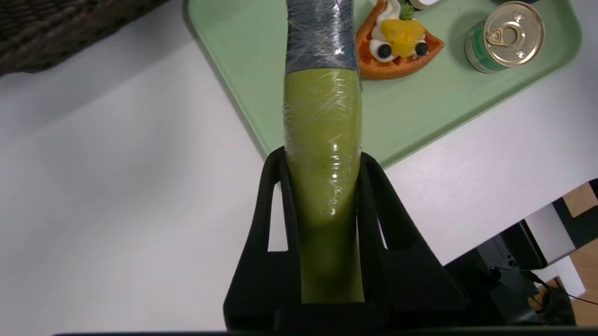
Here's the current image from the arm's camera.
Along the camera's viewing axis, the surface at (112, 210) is 33 cm out.
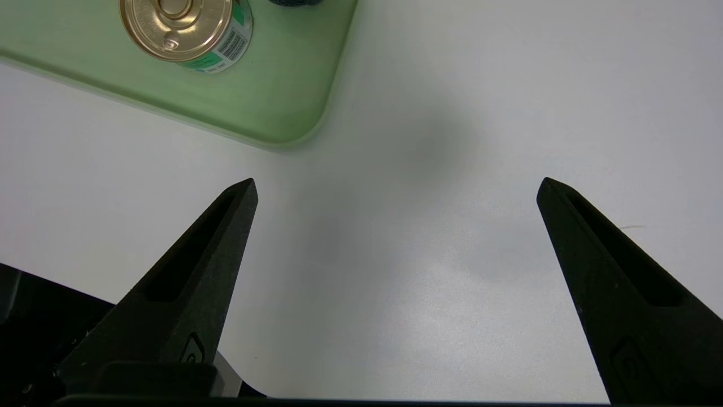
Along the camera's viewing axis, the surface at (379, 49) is 23 cm out.
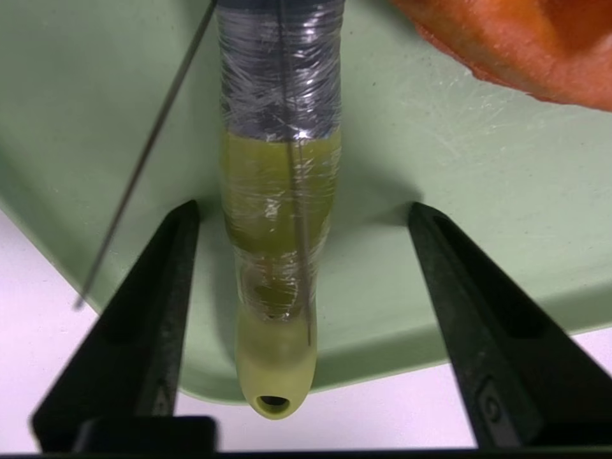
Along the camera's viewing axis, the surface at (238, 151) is 9 cm out.
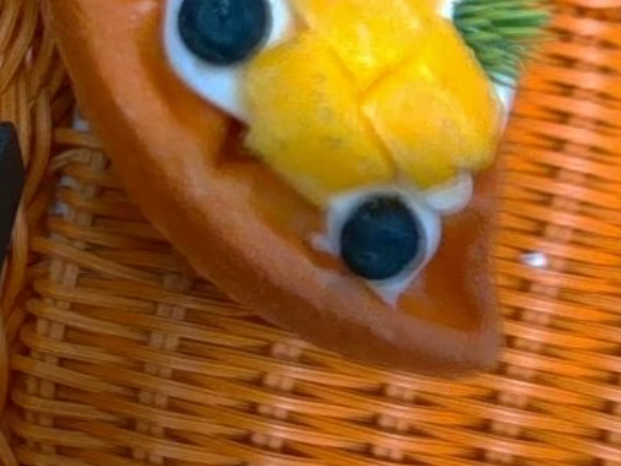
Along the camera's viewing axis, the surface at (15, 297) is 18 cm out.
